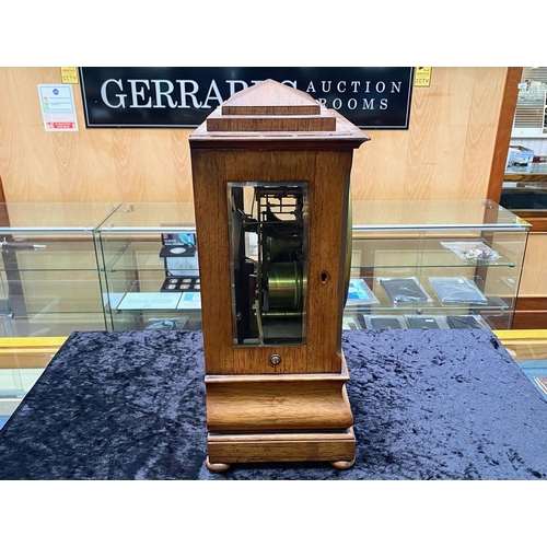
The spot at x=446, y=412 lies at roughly nine hundred fifty-two millimetres from the camera.
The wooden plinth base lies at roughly eight hundred eighty-nine millimetres from the camera.
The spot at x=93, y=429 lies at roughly nine hundred thirty-two millimetres from the camera.
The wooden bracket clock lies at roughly eight hundred eighty-three millimetres from the camera.
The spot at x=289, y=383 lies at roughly eight hundred eighty-eight millimetres from the camera.
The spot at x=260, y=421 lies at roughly eight hundred eighty-three millimetres from the camera.
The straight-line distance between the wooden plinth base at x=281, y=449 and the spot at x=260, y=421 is forty-one millimetres.
